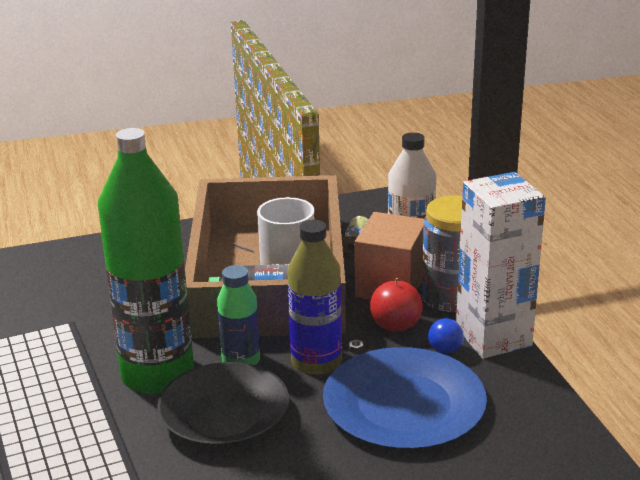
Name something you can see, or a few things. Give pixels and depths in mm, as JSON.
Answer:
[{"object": "plate", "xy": [223, 402], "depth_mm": 1256}]

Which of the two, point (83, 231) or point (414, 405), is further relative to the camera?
point (83, 231)

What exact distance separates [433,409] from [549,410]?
0.131m

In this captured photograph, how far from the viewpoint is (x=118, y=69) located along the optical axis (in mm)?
3935

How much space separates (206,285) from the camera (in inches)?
52.89

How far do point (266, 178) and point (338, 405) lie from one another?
0.468 metres

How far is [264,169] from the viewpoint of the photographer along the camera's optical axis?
3.200 meters

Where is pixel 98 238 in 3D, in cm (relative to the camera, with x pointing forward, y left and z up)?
(160.7, 32.5, 0.2)

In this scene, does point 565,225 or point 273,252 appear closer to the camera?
point 273,252

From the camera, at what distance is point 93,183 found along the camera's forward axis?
365.4cm

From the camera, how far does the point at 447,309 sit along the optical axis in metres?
1.404

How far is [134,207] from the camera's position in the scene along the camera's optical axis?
1.165 m

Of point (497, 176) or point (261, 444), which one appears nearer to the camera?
point (261, 444)

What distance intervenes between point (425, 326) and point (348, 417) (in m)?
0.219

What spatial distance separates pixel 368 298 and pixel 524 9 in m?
1.260

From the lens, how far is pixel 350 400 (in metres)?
1.248

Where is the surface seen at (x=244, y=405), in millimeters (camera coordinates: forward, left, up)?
(1250, 86, -189)

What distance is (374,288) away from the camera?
4.706 feet
